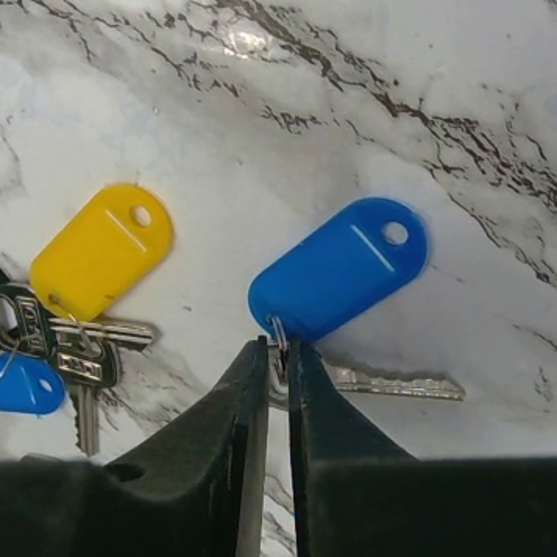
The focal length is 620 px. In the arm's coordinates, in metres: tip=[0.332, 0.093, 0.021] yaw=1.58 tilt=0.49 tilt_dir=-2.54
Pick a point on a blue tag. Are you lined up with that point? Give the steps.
Blue tag: pixel (370, 248)
Going straight down, the gripper lands at: (283, 345)
Error right in the picture ~ 0.020 m
Error up in the picture ~ 0.028 m
Picture right, in the arm's axes = (cos(yaw), sin(yaw)) = (cos(1.58), sin(1.58)) = (-0.009, 1.000)
Picture up, in the arm's axes = (-sin(yaw), cos(yaw)) = (-1.000, -0.009)
Move = error right * picture right + error up * picture up = 0.020 * (-0.009, 1.000) + 0.028 * (-1.000, -0.009) = (-0.028, 0.020) m
Target = tip + move = (0.332, 0.093) + (-0.028, 0.020) = (0.304, 0.113) m
Length of the move = sqrt((-0.028)**2 + 0.020**2) = 0.034 m
Lined up (within 0.02 m)? 0.034 >= 0.02, so no
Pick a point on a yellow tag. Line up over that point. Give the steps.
Yellow tag: pixel (117, 237)
Going straight down, the gripper lands at: (283, 345)
Error right in the picture ~ -0.044 m
Error up in the picture ~ 0.023 m
Picture right, in the arm's axes = (cos(yaw), sin(yaw)) = (cos(1.58), sin(1.58)) = (-0.009, 1.000)
Picture up, in the arm's axes = (-sin(yaw), cos(yaw)) = (-1.000, -0.009)
Move = error right * picture right + error up * picture up = -0.044 * (-0.009, 1.000) + 0.023 * (-1.000, -0.009) = (-0.023, -0.044) m
Target = tip + move = (0.332, 0.093) + (-0.023, -0.044) = (0.309, 0.049) m
Length of the move = sqrt((-0.023)**2 + (-0.044)**2) = 0.050 m
Lined up already (within 0.02 m)? 0.050 >= 0.02, so no
